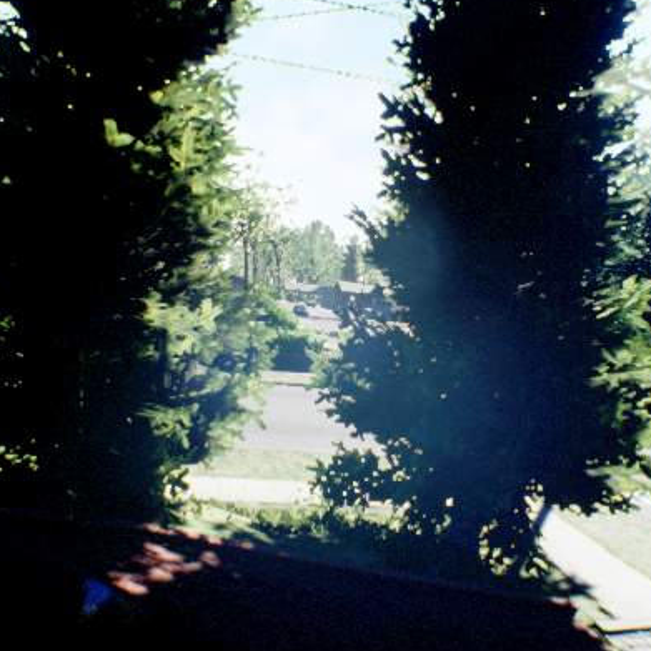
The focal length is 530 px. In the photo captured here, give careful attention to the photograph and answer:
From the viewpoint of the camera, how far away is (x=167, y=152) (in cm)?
674

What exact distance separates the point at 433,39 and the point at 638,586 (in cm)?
836

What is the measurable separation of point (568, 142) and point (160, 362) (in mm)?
5777

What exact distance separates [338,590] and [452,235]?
447 centimetres

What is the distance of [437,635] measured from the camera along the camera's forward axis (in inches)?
230

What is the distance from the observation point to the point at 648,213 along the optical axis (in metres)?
32.9

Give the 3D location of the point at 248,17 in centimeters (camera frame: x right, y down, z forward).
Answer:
(-103, -415, 694)

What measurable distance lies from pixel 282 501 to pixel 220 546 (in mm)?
3349

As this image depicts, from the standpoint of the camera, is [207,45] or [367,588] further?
[207,45]

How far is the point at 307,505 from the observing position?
9608 millimetres

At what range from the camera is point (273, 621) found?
533 cm

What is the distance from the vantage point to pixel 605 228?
7553 millimetres

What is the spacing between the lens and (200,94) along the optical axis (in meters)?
6.60

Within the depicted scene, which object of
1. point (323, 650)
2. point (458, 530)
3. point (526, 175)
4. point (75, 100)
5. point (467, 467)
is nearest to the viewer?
point (323, 650)

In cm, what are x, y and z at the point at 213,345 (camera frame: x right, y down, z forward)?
(-158, 26, 760)

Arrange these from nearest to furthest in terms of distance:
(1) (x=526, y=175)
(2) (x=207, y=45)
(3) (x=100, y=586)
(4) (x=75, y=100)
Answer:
(3) (x=100, y=586)
(4) (x=75, y=100)
(1) (x=526, y=175)
(2) (x=207, y=45)

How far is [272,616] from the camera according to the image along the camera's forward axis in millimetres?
5404

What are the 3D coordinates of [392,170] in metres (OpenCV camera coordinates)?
(0.92, -2.16, 7.25)

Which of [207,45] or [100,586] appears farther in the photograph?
[207,45]

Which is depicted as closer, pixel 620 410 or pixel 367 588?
pixel 620 410

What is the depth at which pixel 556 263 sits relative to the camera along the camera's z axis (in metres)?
6.99

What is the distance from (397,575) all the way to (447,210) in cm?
466

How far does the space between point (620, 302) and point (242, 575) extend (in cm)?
522
